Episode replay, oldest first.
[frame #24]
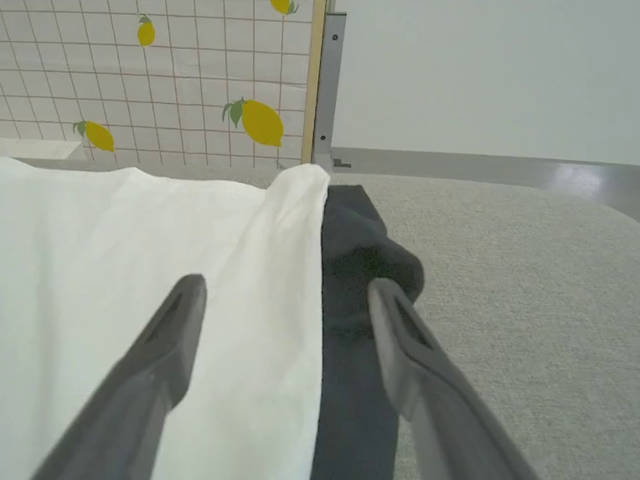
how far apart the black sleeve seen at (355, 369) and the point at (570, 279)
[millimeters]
Roughly 170 mm
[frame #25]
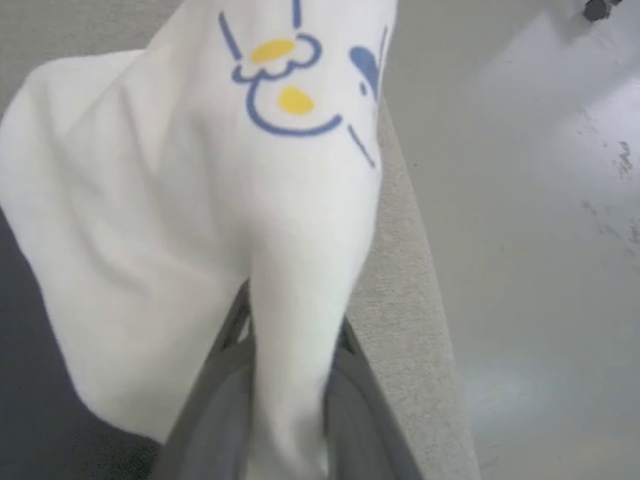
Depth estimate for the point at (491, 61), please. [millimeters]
Roughly 903 mm
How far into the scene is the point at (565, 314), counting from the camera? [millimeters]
Roughly 674 mm
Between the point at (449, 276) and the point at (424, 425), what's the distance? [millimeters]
Roughly 444 mm
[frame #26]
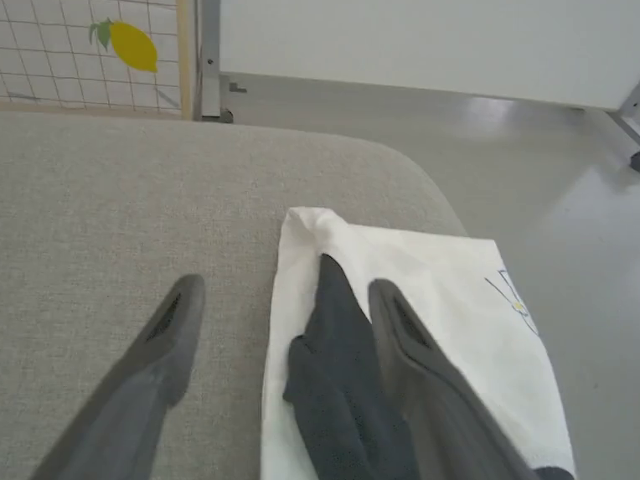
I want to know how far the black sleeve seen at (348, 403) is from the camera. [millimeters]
Roughly 171 mm
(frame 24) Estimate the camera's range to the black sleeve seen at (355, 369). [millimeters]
Roughly 169 mm
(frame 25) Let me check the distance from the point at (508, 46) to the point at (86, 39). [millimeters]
Roughly 954 mm
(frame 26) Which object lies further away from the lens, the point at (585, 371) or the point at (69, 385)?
The point at (585, 371)
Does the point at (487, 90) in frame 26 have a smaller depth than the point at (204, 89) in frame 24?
No
